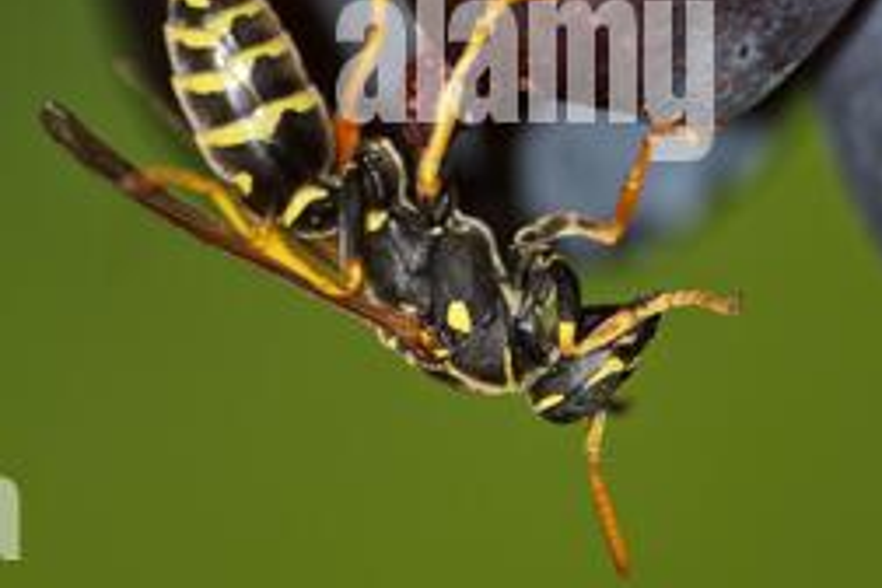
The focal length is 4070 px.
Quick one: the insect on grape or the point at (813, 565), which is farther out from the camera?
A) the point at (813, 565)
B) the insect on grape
A)
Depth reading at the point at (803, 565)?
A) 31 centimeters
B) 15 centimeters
B)
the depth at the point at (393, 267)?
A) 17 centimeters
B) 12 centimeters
B)
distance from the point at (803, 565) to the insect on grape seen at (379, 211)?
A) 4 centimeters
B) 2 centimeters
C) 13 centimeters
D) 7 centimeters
A)
